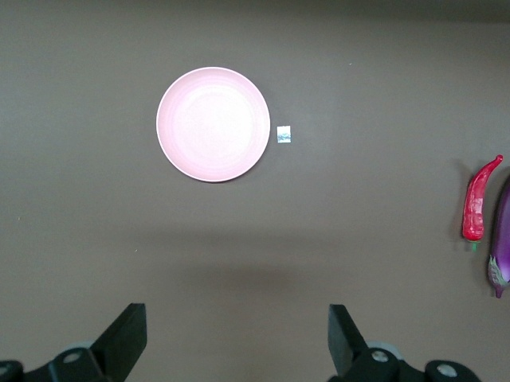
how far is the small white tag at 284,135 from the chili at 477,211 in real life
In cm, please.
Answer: 37.9 cm
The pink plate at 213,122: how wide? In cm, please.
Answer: 19.7 cm
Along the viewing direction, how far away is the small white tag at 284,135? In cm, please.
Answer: 56.3 cm
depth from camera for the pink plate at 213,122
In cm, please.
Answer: 55.5 cm
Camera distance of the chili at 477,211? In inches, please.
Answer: 22.0 in
